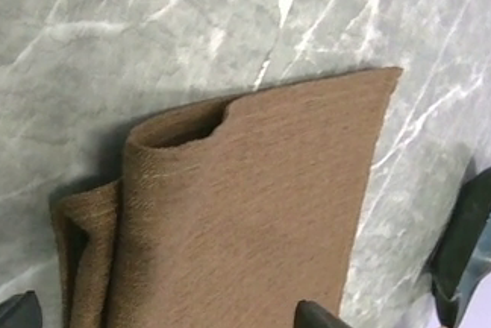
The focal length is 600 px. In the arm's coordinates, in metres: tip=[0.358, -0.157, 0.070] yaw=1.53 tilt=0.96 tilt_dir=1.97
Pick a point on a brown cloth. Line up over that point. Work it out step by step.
Brown cloth: at (194, 255)
Where the gripper would land: (21, 237)
Offset right in the image: about 0.076 m
Offset up in the image: about -0.040 m
Image right, in the arm's axes = (cos(yaw), sin(yaw)) = (cos(1.53), sin(1.53)) = (0.041, 0.999)
Image up, in the arm's axes = (-sin(yaw), cos(yaw)) = (-0.999, 0.041)
Move = offset right * image right + offset up * image up = 0.076 * (0.041, 0.999) + (-0.040) * (-0.999, 0.041) = (0.043, 0.074) m
Goal = tip + move = (0.358, -0.157) + (0.043, 0.074) = (0.401, -0.083) m
Length of the move = sqrt(0.043^2 + 0.074^2) = 0.086 m
Lined up to begin with (within 0.02 m)? 0.086 >= 0.02, so no
